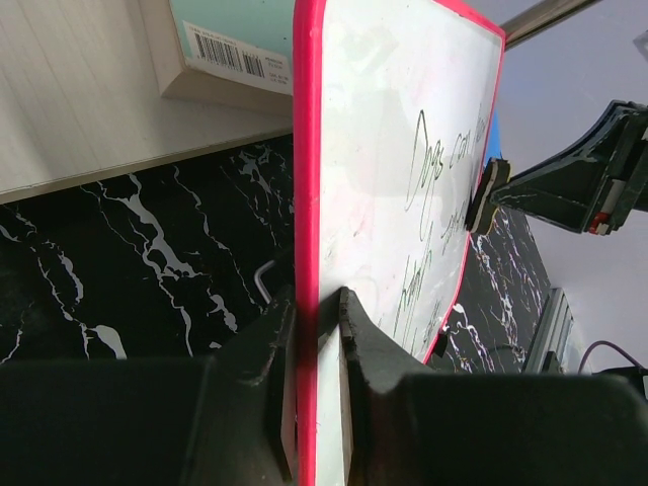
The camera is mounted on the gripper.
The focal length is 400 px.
Prompt: 40 cm — is the spot at (197, 58) closer than that to the camera?
Response: Yes

Prompt: Distance of the spot at (197, 58) relative to the spot at (234, 309)? Tell me briefly.
Response: Around 15.8 cm, point to point.

Prompt: Compute the norm of the vector from the spot at (376, 244) to the spot at (483, 215). Tell me briefly.
Response: Approximately 24.3 cm.

Prompt: I need to know which of the spot at (376, 244) and the spot at (234, 309) is farther from the camera. Tell me briefly.
Response: the spot at (234, 309)

